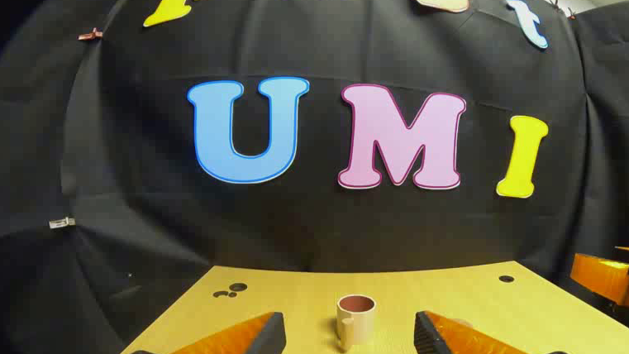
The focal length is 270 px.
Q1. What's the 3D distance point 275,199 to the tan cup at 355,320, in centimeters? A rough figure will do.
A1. 42 cm

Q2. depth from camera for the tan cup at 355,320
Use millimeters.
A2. 426 mm

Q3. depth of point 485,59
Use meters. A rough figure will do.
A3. 0.62 m

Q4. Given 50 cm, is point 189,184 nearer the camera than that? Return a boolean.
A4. False

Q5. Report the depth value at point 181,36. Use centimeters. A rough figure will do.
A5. 64 cm

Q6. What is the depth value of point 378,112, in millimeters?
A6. 670 mm

